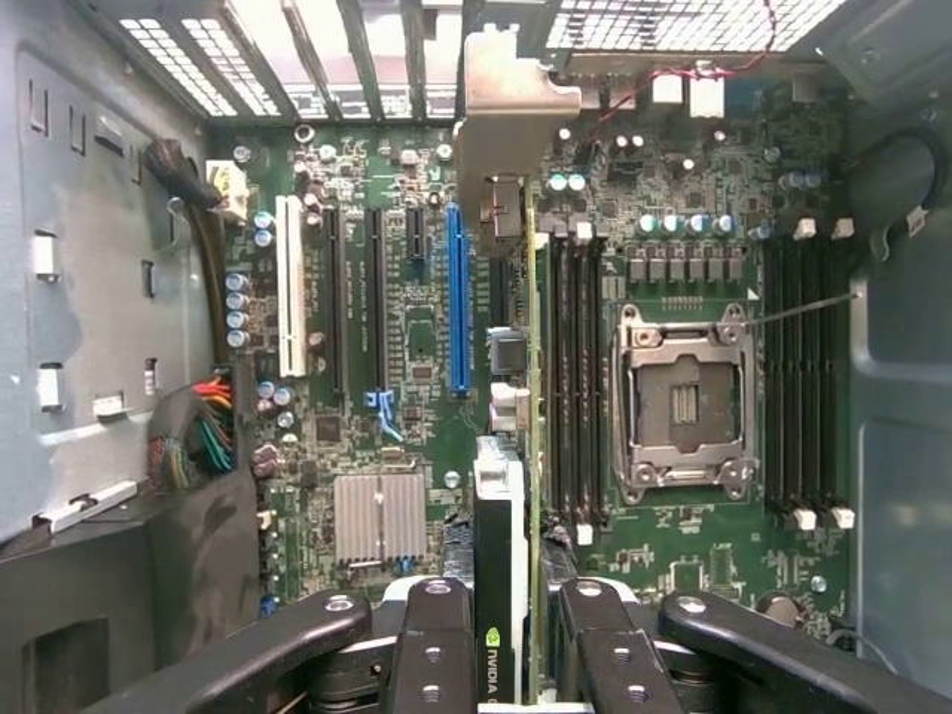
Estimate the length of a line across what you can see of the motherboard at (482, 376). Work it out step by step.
Real size ≈ 30.3 cm
Edges: (257, 389), (844, 357)
Size in the image = √((844 - 257)² + (389 - 357)²) = 588 px
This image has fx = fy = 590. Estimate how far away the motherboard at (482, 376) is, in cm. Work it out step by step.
Distance from the camera = focal length · real size / size in the image = 590 · 30.3 / 588 = 30.4 cm
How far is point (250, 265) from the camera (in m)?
0.29
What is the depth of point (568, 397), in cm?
29.9
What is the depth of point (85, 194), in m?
0.19
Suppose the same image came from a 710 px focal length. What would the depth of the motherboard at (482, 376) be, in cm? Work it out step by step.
Distance from the camera = focal length · real size / size in the image = 710 · 30.3 / 588 = 36.6 cm
